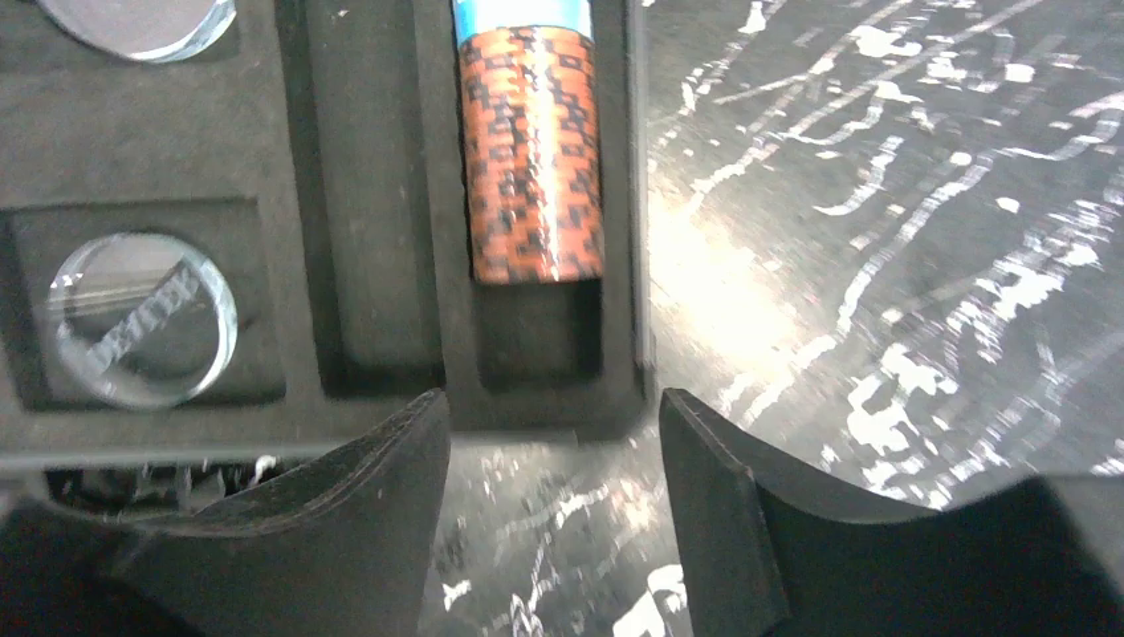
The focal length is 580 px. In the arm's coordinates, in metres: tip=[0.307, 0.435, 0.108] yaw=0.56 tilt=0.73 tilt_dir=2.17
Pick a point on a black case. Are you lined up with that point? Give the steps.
Black case: pixel (267, 149)
Going straight down, the gripper lands at: (561, 356)
Offset right in the image ≈ -0.088 m
Offset up in the image ≈ 0.068 m
Image right, in the arm's axes = (cos(yaw), sin(yaw)) = (cos(0.56), sin(0.56)) = (0.847, 0.531)
Image up, in the arm's axes = (-sin(yaw), cos(yaw)) = (-0.531, 0.847)
Move = offset right × image right + offset up × image up = -0.088 × (0.847, 0.531) + 0.068 × (-0.531, 0.847) = (-0.111, 0.011) m
Goal = tip + move = (0.307, 0.435) + (-0.111, 0.011) = (0.196, 0.446) m
Distance to move = √((-0.111)² + 0.011²) = 0.112 m
Lined up (within 0.02 m)? 0.112 ≥ 0.02, so no
